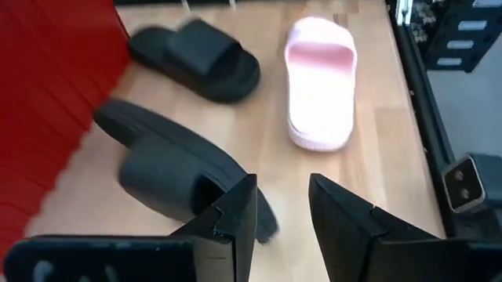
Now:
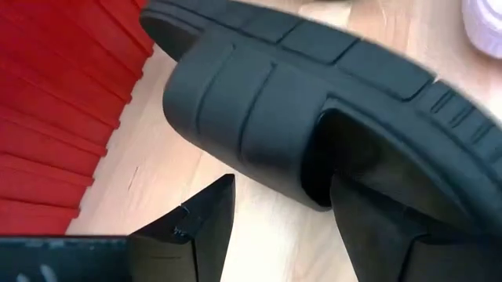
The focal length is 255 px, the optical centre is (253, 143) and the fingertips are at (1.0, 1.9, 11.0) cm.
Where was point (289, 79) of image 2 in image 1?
[183, 162]
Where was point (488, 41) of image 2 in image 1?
[300, 142]
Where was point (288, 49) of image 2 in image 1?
[184, 148]
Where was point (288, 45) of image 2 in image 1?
[185, 146]
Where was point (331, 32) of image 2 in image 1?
[202, 141]
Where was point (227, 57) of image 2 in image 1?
[159, 151]
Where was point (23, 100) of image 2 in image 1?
out of view
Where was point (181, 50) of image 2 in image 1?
[128, 141]
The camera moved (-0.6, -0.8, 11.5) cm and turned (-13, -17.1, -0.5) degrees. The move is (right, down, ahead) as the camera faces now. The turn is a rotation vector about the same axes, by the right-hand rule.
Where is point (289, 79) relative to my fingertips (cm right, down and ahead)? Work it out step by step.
Same point in image 1: (183, 162)
Lens distortion: small
Corrected for the turn = (183, 162) rotated by (13, 17.1, 0.5) degrees = (261, 103)
Parallax in x = 261 − 289 = -28 px
Pixels from centre = 261 − 253 = 8 px
Depth = (focal length × move right − pixels from centre × move ahead) ÷ parallax = (255 × (-0.6) − 8 × 11.5) ÷ (-28) = (-153 − 92) ÷ (-28) = -245 ÷ (-28) = 8.8 cm
Right of the camera = (x − centre x) × depth ÷ focal length = (289 − 253) × 8.8 ÷ 255 = 1.2 cm
Down from the camera = (y − centre y) × depth ÷ focal length = (79 − 143) × 8.8 ÷ 255 = -2.2 cm
Offset = (right, down, depth) − fingertips = (1.2, -2.2, 8.8) − (1.0, 1.9, 11.0) = (0.2, -4.1, -2.2) cm
Would the fingertips close on that exact spot? no
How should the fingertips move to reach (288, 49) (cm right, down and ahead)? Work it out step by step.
Same point in image 1: (184, 148)
Lens distortion: small
Corrected for the turn = (184, 148) rotated by (13, 17.1, 0.5) degrees = (262, 90)
Parallax in y = 90 − 49 = 41 px
Pixels from centre = 90 − 143 = -53 px
Depth = (focal length × move down − pixels from centre × move ahead) ÷ parallax = (255 × (-0.8) − (-53) × 11.5) ÷ 41 = (-204 − (-609.5)) ÷ 41 = 405.5 ÷ 41 = 9.9 cm
Right of the camera = (x − centre x) × depth ÷ focal length = (288 − 253) × 9.9 ÷ 255 = 1.4 cm
Down from the camera = (y − centre y) × depth ÷ focal length = (49 − 143) × 9.9 ÷ 255 = -3.6 cm
Offset = (right, down, depth) − fingertips = (1.4, -3.6, 9.9) − (1.0, 1.9, 11.0) = (0.4, -5.5, -1.1) cm
Would the fingertips close on that exact spot? no
